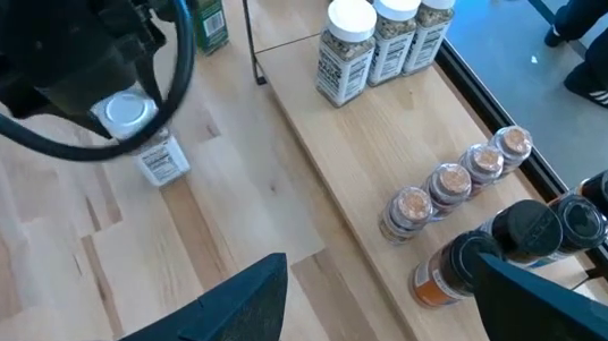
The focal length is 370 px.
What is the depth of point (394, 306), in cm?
38.5
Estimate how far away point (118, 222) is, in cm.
38.1
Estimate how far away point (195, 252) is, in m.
0.38
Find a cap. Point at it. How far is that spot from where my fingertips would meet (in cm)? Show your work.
Where the fingertips would meet: at (382, 267), depth: about 10.9 cm
Cap: at (348, 24), depth: about 32.8 cm
Ahead = object depth - fingertip depth = 32.8 - 10.9 = 21.9 cm
Right of the fingertips: about -0.9 cm
Down from the fingertips: about -18.1 cm
Total distance = sqrt(ahead^2 + right^2 + down^2) = sqrt(21.9^2 + (-0.9)^2 + (-18.1)^2) = 28.4 cm
